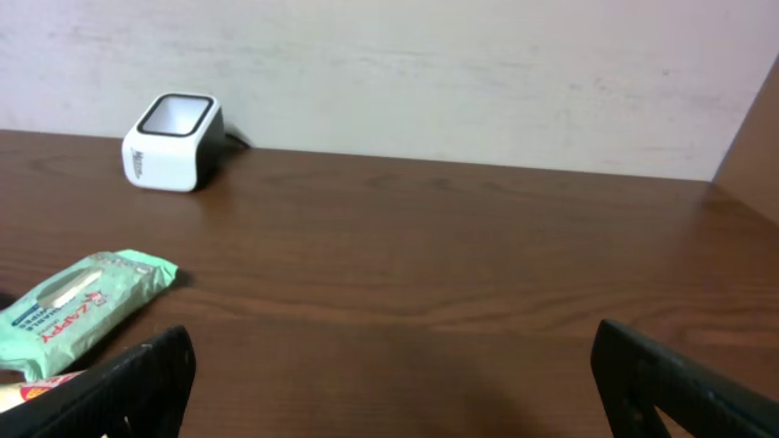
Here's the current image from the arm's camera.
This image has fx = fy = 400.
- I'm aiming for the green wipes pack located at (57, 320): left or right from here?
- That's left.
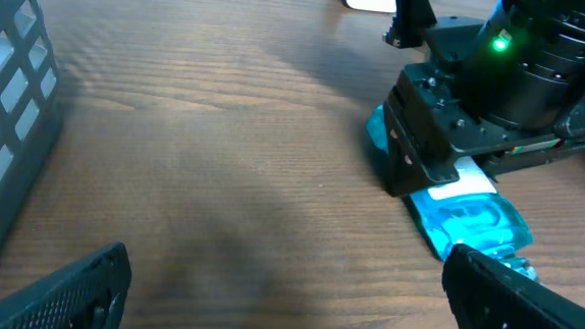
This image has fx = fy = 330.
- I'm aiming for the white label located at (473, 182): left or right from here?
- That's right.
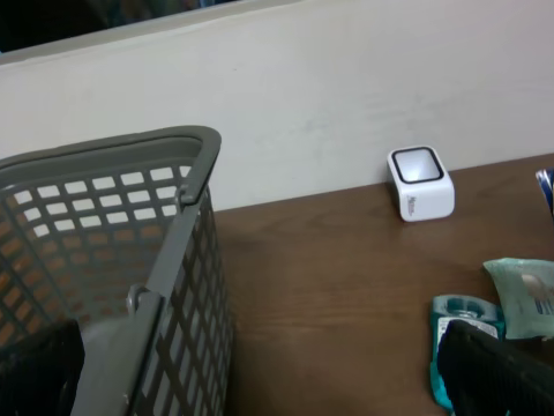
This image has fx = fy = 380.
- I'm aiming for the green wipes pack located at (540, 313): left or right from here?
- That's right.
